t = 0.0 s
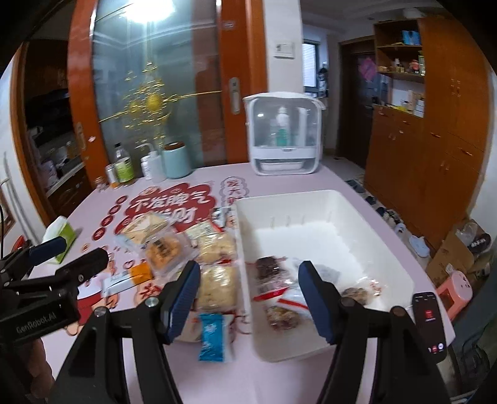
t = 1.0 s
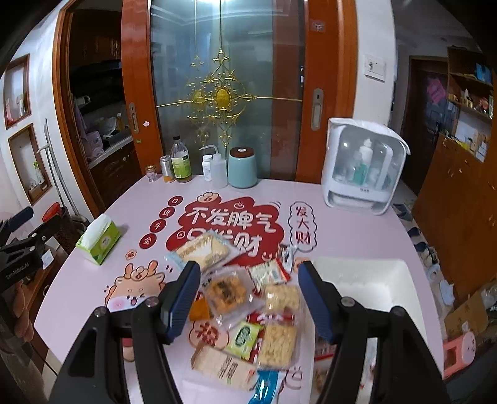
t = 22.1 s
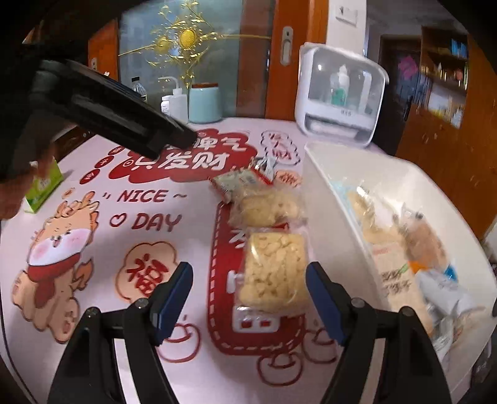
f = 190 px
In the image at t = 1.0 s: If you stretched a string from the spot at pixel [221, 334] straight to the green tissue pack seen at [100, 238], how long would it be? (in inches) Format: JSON {"estimate_in": 16.8}
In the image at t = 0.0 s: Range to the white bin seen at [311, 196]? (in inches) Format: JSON {"estimate_in": 16.4}
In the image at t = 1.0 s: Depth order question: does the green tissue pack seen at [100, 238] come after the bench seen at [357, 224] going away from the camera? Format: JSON {"estimate": false}
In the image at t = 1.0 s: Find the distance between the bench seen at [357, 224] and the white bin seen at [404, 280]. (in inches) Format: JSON {"estimate_in": 10.9}
